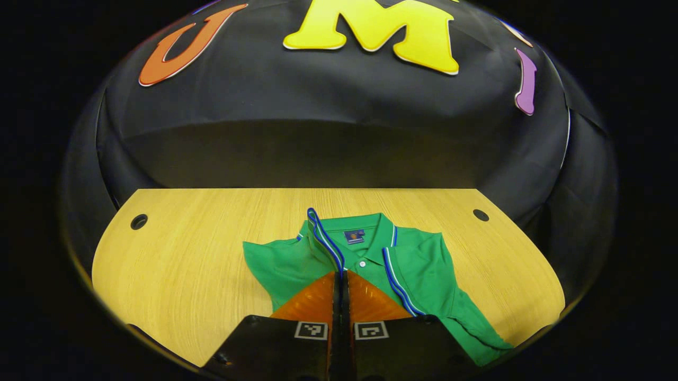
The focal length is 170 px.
[request] In terms of depth, which comes first from the camera: the spot at x=198, y=211 or the spot at x=421, y=271?
[reply] spot at x=421, y=271
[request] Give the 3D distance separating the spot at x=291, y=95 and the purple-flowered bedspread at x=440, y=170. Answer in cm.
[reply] can't see any purple-flowered bedspread
[request] What's the length of the vector from the spot at x=425, y=243 to the collar at x=365, y=238? Answer in cm.
[reply] 10.0
